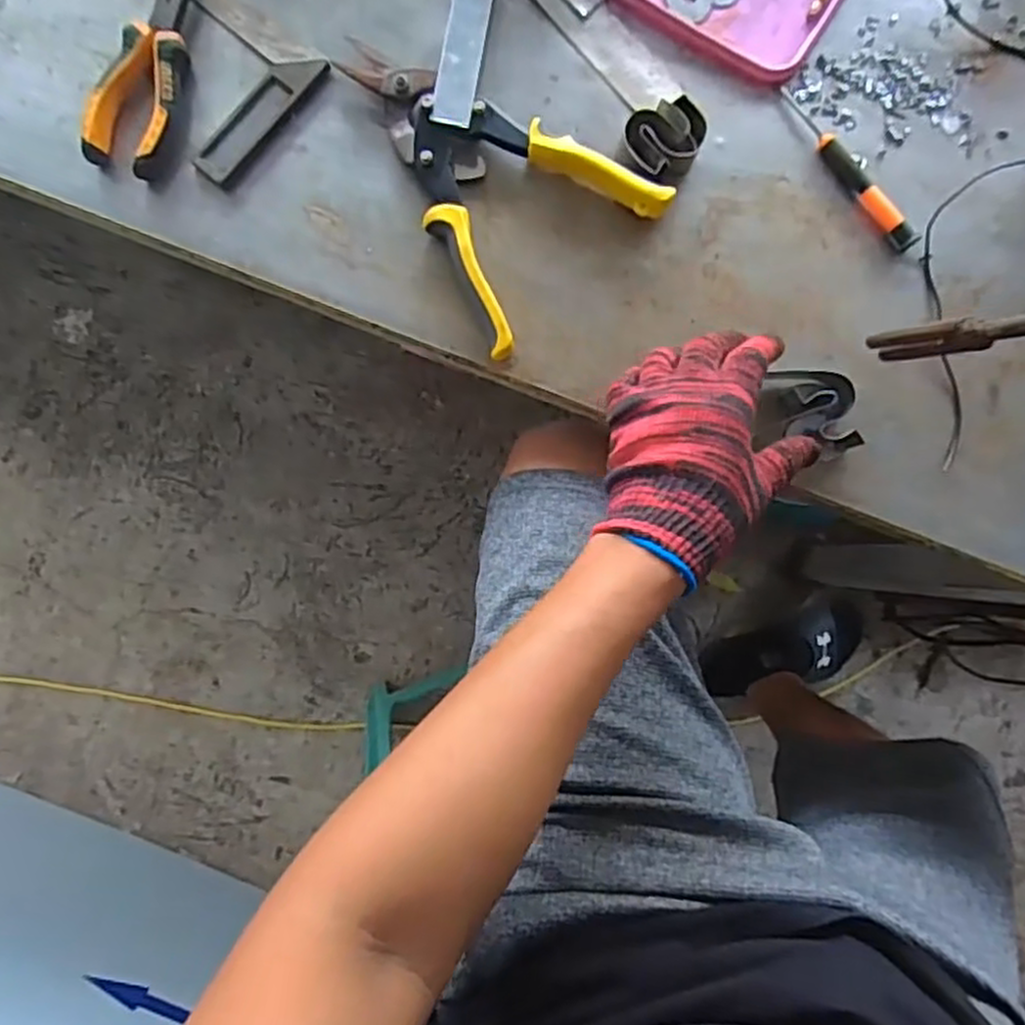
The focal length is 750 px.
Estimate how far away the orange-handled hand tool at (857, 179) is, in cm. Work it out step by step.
Edge pixels: (781, 87), (910, 247)
True size parallel to the image plane ≈ 14.0 cm
Size in pixels = √((910 − 781)² + (247 − 87)²) = 206 px
Distance from the camera = focal length × true size / size in pixels = 750 × 14.0 / 206 = 51.0 cm
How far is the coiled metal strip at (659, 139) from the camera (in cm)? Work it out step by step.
Edge pixels: (663, 99), (663, 184)
True size parallel to the image plane ≈ 5.7 cm
Size in pixels = 184 − 99 = 85 px
Distance from the camera = focal length × true size / size in pixels = 750 × 5.7 / 85 = 50.3 cm
